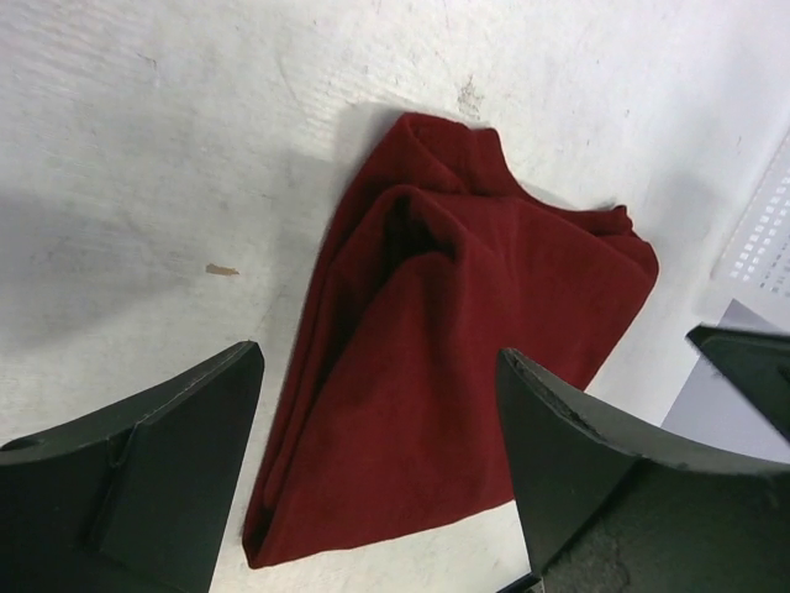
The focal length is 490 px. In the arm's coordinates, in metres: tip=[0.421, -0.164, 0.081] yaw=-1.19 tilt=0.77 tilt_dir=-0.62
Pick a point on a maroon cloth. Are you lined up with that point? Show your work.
Maroon cloth: at (446, 268)
Going straight down, the gripper lands at: (279, 282)
Offset right in the picture ≈ 0.036 m
Offset up in the picture ≈ 0.017 m
Picture right, in the arm's axes = (cos(yaw), sin(yaw)) = (cos(-1.19), sin(-1.19)) = (0.372, -0.928)
Picture up, in the arm's axes = (-sin(yaw), cos(yaw)) = (0.928, 0.372)
Move = offset right * picture right + offset up * picture up = 0.036 * (0.372, -0.928) + 0.017 * (0.928, 0.372) = (0.029, -0.027) m
Goal = tip + move = (0.421, -0.164) + (0.029, -0.027) = (0.450, -0.191) m
Distance to move = sqrt(0.029^2 + (-0.027)^2) = 0.040 m
Lined up (within 0.02 m)? 0.040 >= 0.02, so no
